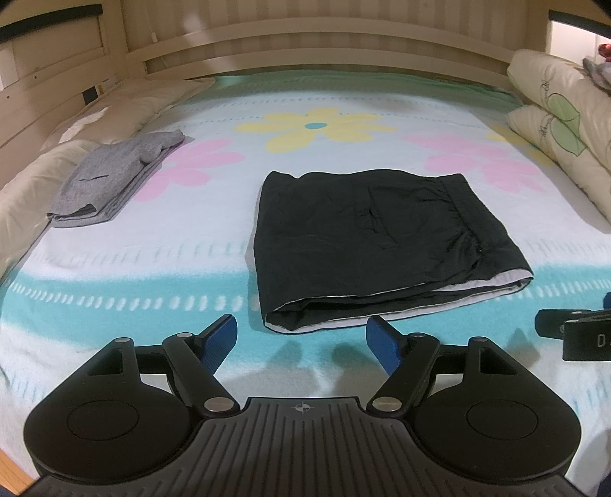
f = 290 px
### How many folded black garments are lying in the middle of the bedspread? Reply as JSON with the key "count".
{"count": 1}

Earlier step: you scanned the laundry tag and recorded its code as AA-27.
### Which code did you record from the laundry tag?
I recorded the code AA-27 from the laundry tag.

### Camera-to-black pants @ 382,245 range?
Somewhere near 29.1 centimeters.

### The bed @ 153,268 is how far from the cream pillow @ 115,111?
It's about 73.8 centimeters.

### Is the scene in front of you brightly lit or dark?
Brightly lit

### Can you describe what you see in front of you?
I see a bed or cot with pale wooden sides, covered with a pastel cloth patterned with flowers and stripes. A folded black garment lies in the middle, a folded grey cloth lies to the left, and cream cushions line both sides. My dark gripper fingers are at the bottom of the view.

